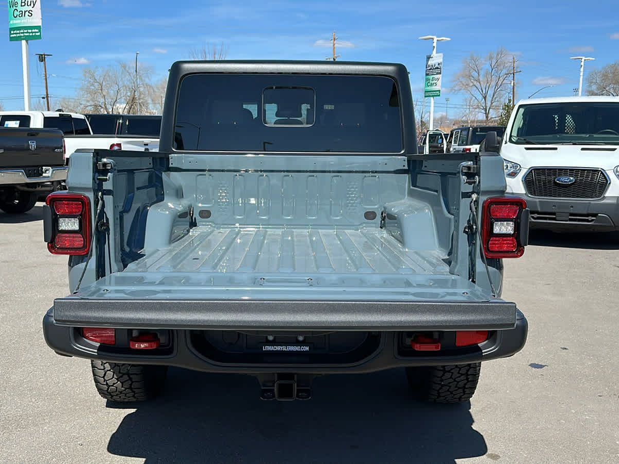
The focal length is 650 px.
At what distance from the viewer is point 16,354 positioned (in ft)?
15.0

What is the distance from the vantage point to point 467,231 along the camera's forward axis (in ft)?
10.5

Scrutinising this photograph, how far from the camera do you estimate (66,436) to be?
3372 mm

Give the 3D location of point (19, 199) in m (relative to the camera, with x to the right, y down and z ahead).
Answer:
(-5.66, -0.64, 12.49)

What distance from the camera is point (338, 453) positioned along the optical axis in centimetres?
329

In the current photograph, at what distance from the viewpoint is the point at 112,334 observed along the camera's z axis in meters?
2.76

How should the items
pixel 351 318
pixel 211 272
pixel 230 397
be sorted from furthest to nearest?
pixel 230 397
pixel 211 272
pixel 351 318

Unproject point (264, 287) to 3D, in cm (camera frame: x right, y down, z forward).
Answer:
(-19, 23, 271)

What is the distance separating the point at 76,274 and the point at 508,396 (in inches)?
105

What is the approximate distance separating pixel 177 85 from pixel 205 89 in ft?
0.65

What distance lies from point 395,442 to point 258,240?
1.47 metres

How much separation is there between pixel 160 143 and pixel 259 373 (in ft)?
7.83

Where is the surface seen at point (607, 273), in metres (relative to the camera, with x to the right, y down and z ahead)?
(3.55, 0.49, 7.85)

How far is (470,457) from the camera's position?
3.26m

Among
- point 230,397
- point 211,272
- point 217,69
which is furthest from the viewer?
point 217,69

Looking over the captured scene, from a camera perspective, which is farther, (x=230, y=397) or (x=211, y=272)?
(x=230, y=397)

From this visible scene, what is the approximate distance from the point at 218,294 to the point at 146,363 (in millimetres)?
484

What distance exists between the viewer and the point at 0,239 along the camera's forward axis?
9457mm

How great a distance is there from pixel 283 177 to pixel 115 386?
5.99 ft

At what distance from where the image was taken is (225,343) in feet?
9.37

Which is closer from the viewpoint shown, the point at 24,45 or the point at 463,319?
the point at 463,319

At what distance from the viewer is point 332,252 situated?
3707 millimetres
